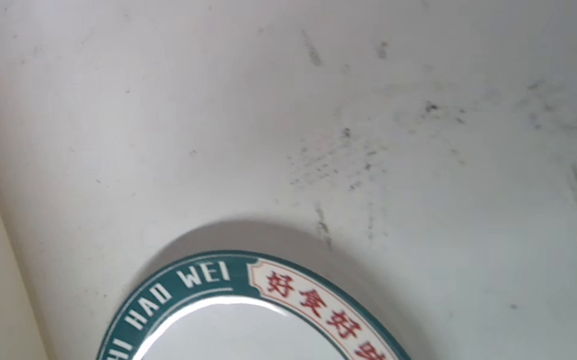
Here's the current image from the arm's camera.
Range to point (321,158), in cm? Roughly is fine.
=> ~21 centimetres
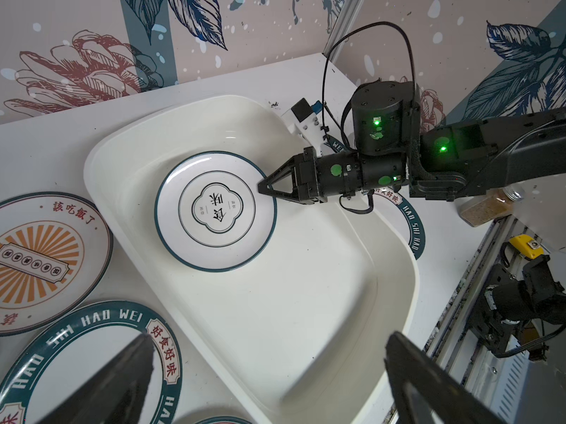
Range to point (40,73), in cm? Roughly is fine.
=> ~37 centimetres
